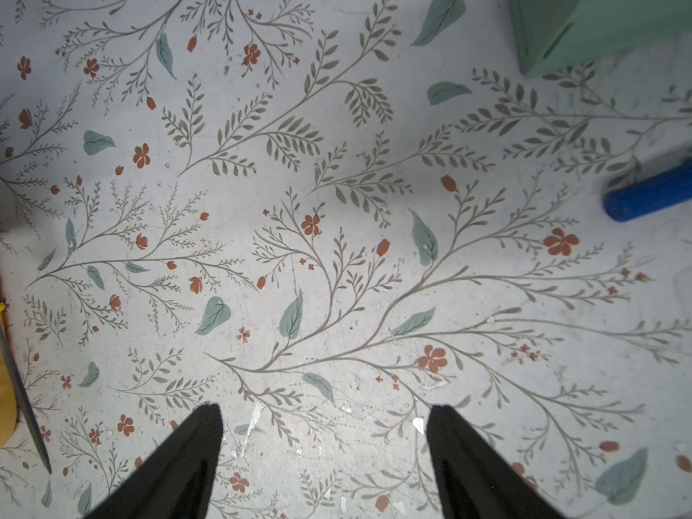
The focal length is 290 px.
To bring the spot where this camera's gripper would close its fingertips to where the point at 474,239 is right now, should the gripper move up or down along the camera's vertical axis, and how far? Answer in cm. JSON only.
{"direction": "up", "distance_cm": 6.0}

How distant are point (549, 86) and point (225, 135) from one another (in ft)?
0.654

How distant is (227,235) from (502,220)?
0.177m

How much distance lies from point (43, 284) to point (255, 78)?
25.2cm

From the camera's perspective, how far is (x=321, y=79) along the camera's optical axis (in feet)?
0.612

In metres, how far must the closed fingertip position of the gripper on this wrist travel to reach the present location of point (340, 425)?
0.113

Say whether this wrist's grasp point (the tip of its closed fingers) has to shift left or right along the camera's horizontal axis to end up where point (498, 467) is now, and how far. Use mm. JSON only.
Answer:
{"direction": "right", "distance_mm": 40}

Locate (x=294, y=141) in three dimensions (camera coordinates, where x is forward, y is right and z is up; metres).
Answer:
(0.192, -0.036, 0.074)

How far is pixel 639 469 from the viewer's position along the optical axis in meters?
0.165

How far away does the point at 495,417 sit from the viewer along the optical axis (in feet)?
0.581

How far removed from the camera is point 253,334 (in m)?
0.204

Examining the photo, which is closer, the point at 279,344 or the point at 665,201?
the point at 665,201

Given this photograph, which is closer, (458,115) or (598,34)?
(598,34)

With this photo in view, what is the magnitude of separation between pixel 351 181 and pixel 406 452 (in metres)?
0.164

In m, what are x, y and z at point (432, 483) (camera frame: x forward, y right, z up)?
(0.186, 0.052, -0.129)

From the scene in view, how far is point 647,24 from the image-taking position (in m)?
0.138

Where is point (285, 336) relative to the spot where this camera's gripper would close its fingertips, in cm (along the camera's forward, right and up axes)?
(10.4, -3.7, -0.1)

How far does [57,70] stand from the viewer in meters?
0.228

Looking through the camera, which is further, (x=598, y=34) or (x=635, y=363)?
(x=635, y=363)

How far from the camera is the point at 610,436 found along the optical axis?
0.167 m

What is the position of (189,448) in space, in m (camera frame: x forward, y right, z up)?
(0.073, -0.041, -0.046)

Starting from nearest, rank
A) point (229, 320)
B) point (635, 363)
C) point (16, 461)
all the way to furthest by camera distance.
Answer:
point (635, 363), point (229, 320), point (16, 461)

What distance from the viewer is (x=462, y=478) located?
7.9cm

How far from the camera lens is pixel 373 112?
181 millimetres

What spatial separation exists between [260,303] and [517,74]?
0.663 ft

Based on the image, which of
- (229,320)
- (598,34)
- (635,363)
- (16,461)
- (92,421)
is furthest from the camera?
(16,461)

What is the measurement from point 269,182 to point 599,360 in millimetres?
215
